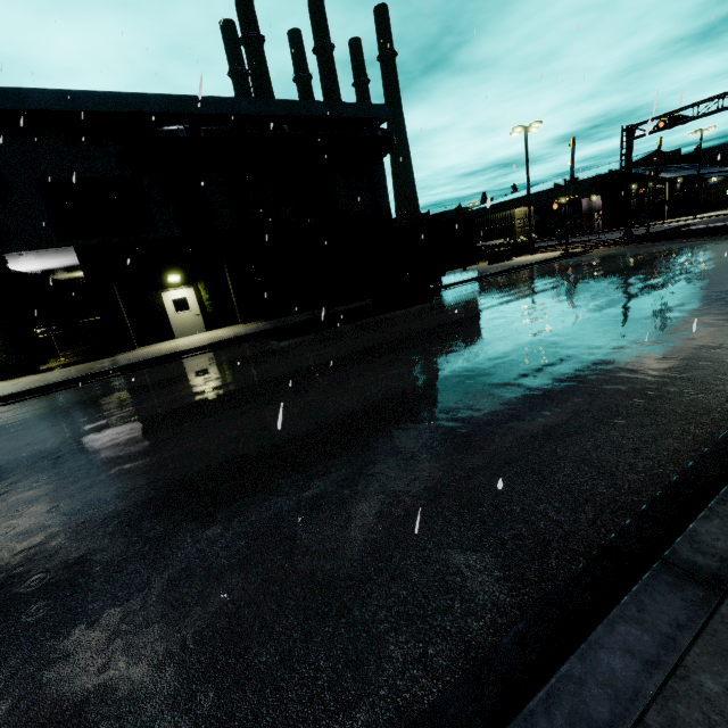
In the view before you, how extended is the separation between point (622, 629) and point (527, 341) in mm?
7209

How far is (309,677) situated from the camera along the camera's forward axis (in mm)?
2357

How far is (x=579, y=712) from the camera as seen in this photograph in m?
1.73

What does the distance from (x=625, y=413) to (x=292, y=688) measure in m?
4.79

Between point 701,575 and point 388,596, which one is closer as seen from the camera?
point 701,575

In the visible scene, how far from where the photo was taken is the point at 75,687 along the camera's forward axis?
256 cm

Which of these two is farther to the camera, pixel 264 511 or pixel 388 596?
pixel 264 511

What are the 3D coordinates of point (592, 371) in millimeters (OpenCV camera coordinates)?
(3914, 127, 6246)

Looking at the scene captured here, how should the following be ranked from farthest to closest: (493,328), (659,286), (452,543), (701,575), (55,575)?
(659,286) > (493,328) > (55,575) > (452,543) > (701,575)

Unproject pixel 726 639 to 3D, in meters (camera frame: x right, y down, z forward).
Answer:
(1.92, 1.46, 1.92)

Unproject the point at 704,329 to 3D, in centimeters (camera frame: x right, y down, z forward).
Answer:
(679, -69, 725)

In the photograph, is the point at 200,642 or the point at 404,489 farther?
the point at 404,489

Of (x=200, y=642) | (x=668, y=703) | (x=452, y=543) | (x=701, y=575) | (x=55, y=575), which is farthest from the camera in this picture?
(x=55, y=575)

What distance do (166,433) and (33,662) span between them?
4.41m

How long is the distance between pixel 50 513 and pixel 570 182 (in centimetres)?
3143

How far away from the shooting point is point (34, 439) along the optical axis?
8000mm

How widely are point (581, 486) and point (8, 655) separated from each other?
5165 millimetres

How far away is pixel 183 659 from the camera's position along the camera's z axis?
2623 mm

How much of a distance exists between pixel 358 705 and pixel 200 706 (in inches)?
40.3

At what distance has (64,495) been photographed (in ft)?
17.4

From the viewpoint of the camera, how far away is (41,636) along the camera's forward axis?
9.93ft

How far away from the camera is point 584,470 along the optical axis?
383 cm

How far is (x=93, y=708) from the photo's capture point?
241 cm
